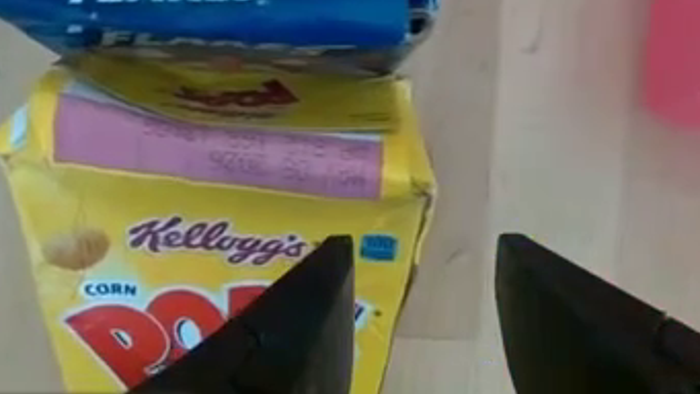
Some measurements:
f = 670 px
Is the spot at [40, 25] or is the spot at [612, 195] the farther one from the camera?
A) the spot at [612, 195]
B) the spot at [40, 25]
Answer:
A)
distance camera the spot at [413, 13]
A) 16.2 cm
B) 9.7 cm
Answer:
B)
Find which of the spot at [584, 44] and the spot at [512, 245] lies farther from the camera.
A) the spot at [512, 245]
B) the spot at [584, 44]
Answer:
B)
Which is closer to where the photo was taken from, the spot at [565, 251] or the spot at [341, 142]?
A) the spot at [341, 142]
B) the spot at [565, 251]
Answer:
A)
